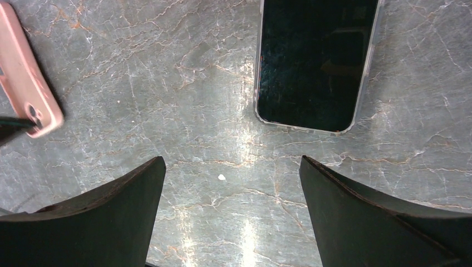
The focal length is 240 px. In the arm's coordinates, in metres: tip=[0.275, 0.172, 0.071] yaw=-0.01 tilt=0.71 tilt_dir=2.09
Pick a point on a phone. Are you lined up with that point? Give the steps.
Phone: at (316, 33)
Going straight down, the gripper lands at: (261, 135)
Gap right in the picture ≈ 0.039 m
Gap up in the picture ≈ 0.078 m
Picture right, in the arm's axes = (cos(yaw), sin(yaw)) = (cos(-0.01), sin(-0.01)) = (1.000, -0.010)
Picture up, in the arm's axes = (-sin(yaw), cos(yaw)) = (0.010, 1.000)
Move = gap right · picture right + gap up · picture up = 0.039 · (1.000, -0.010) + 0.078 · (0.010, 1.000) = (0.040, 0.078) m
Target = tip + move = (0.275, 0.172) + (0.040, 0.078) = (0.315, 0.250) m
Distance to move = √(0.040² + 0.078²) = 0.088 m
Lined up (within 0.02 m)? 0.088 ≥ 0.02, so no
